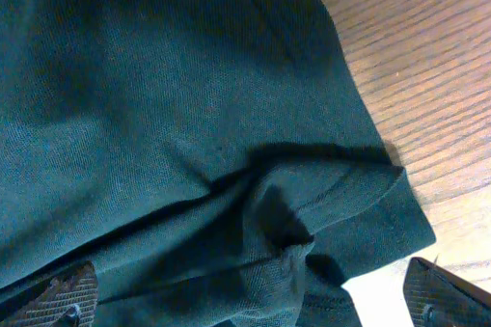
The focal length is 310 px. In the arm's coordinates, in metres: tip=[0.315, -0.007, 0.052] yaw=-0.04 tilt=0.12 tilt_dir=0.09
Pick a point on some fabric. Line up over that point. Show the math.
Fabric: pixel (164, 152)
Spot straight below the gripper: (234, 195)
Offset right in the image ≈ -0.030 m
Offset up in the image ≈ 0.022 m
Image right, in the arm's axes = (cos(yaw), sin(yaw)) = (cos(-0.04), sin(-0.04)) = (0.999, -0.040)
Image up, in the arm's axes = (-sin(yaw), cos(yaw)) = (0.040, 0.999)
Move = offset right × image right + offset up × image up = -0.030 × (0.999, -0.040) + 0.022 × (0.040, 0.999) = (-0.029, 0.023) m
New position = tip + move = (0.315, -0.007) + (-0.029, 0.023) = (0.286, 0.016) m
Length of the move = √((-0.029)² + 0.023²) = 0.037 m
Lined up to begin with (within 0.02 m)? 0.037 ≥ 0.02, so no
